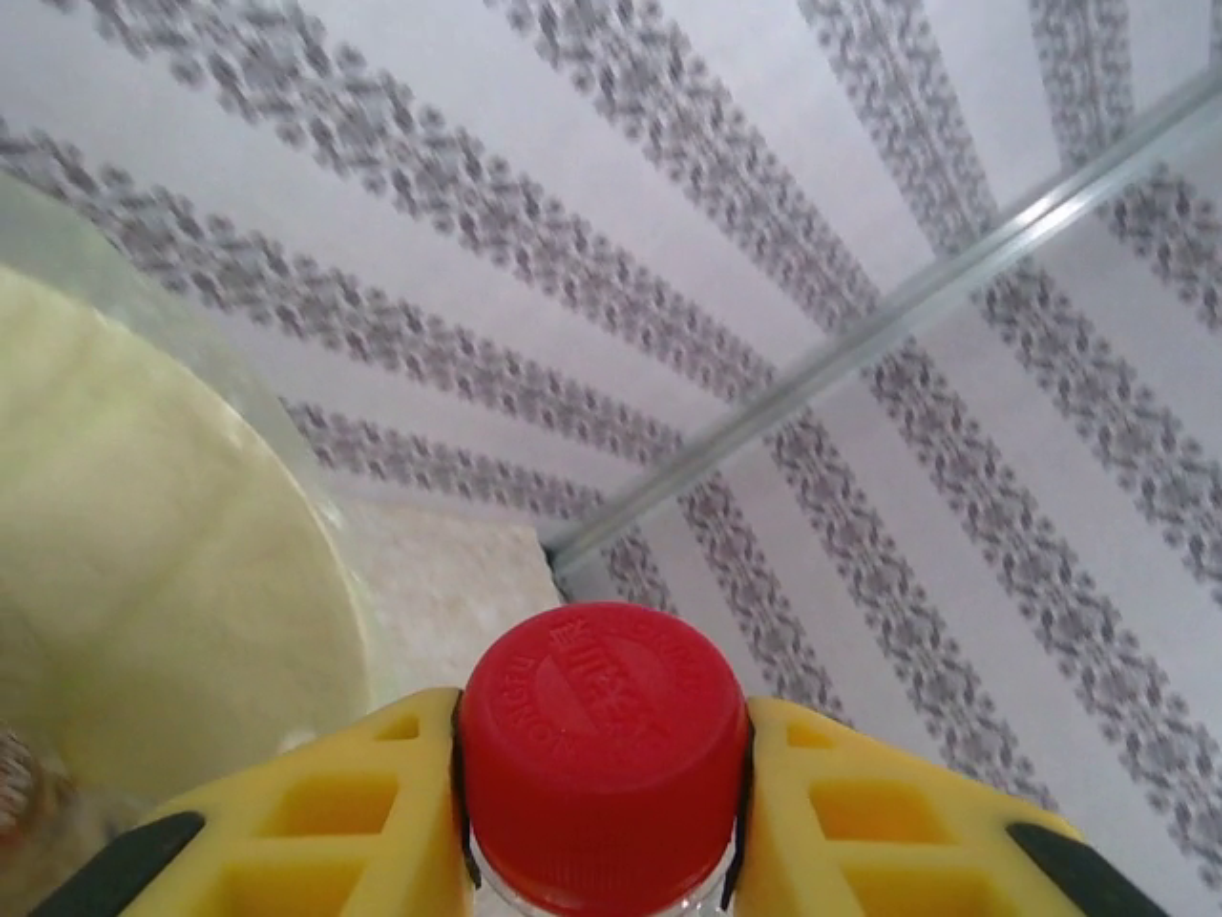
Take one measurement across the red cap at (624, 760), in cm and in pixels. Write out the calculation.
Actual span ≈ 2.8 cm
Endpoints: (464, 760), (743, 760)
Apparent span = 743 - 464 = 279 px
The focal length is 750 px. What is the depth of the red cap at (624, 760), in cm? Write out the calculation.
Depth = focal length · actual span / apparent span = 750 · 2.8 / 279 = 7.5 cm
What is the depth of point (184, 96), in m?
0.392
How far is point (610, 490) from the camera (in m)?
0.970
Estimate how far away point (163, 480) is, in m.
0.297
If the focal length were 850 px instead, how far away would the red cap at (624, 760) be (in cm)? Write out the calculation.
Depth = focal length · actual span / apparent span = 850 · 2.8 / 279 = 8.5 cm
